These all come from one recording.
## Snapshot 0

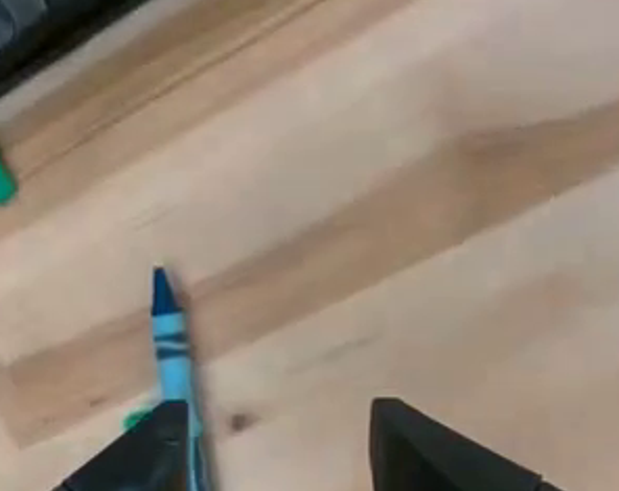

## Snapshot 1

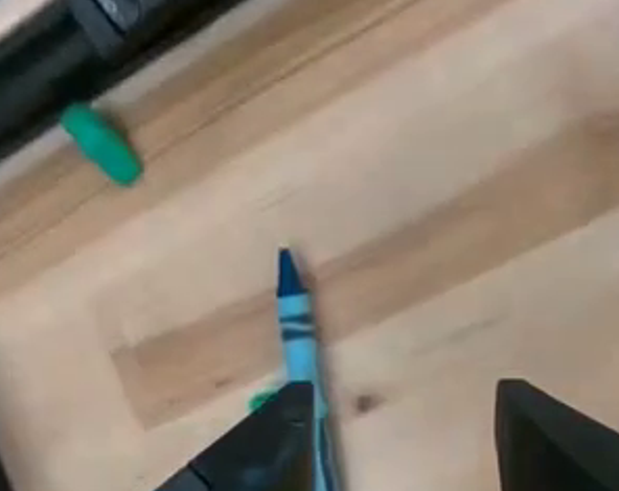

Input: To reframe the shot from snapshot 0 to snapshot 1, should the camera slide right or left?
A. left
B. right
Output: A
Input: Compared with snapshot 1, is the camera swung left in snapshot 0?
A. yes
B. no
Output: B
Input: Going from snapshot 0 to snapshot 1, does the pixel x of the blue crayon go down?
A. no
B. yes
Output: A
